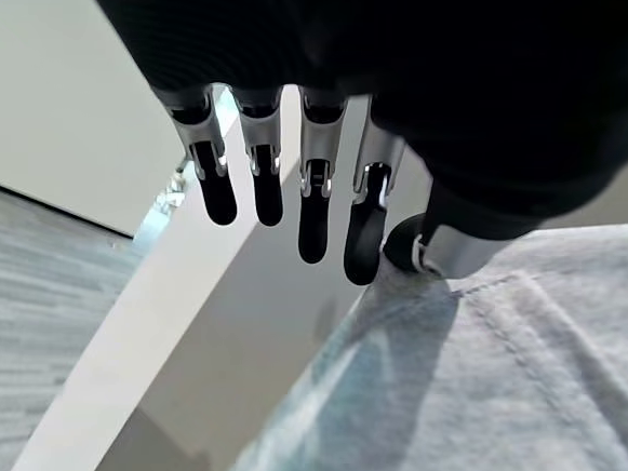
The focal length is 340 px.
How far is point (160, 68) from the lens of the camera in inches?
2.96

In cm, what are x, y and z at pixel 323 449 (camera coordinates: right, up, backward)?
(0.3, -5.8, -8.8)

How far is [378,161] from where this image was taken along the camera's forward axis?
0.12m

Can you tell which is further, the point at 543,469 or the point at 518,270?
the point at 518,270

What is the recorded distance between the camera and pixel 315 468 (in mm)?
84

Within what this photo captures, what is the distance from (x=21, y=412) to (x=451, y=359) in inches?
48.58

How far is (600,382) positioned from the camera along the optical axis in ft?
0.26

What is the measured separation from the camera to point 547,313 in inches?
3.65

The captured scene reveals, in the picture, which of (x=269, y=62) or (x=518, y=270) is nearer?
(x=269, y=62)

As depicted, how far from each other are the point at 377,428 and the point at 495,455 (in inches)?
1.12

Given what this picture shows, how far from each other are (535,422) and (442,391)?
0.02m

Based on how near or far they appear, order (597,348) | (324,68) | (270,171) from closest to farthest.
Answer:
(324,68)
(597,348)
(270,171)

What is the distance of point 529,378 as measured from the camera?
0.08 m

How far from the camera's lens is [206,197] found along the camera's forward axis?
0.14 meters

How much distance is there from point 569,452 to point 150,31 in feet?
0.40

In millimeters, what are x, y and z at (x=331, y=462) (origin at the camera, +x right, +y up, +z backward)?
(5, -60, -85)

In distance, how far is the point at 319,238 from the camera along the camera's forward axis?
0.14 meters

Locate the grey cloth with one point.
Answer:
[468,389]
